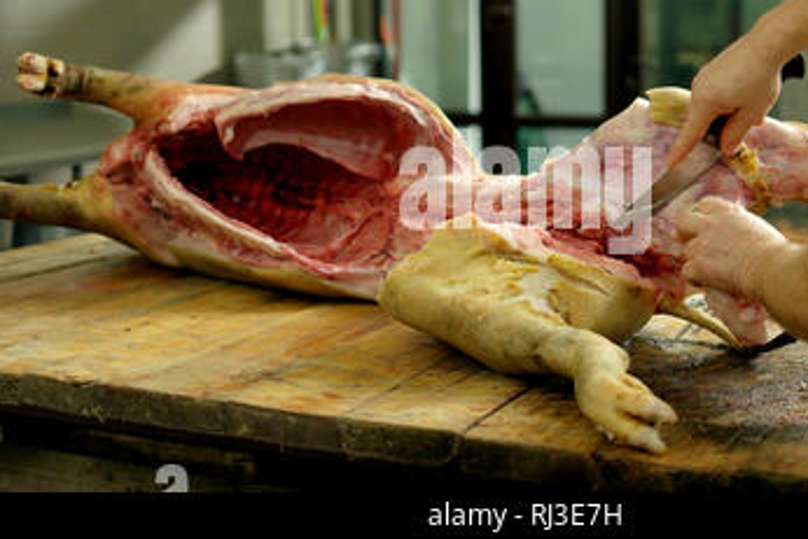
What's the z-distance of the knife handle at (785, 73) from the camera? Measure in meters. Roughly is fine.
1.81 meters.
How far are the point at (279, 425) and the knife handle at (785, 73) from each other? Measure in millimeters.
625 millimeters.
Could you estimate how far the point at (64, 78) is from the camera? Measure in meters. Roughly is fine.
2.18 meters.
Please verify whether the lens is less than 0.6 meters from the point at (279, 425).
No.
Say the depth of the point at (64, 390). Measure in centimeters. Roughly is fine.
170 centimeters.
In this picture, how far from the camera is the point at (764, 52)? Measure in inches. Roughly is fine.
68 inches.
